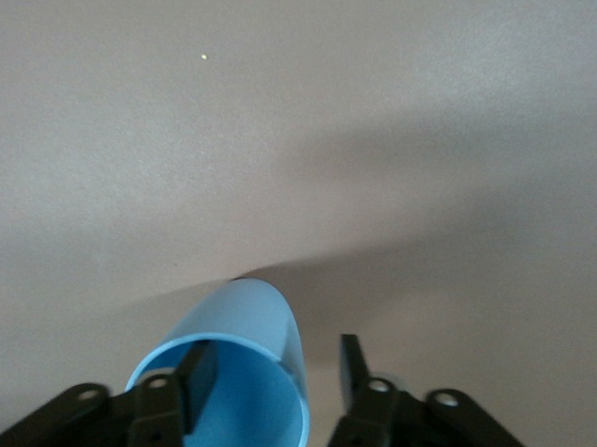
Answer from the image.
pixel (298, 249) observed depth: 24.4 cm
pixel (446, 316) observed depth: 25.3 cm
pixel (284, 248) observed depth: 24.4 cm
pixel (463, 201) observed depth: 23.8 cm
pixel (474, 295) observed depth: 25.0 cm
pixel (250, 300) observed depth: 19.1 cm
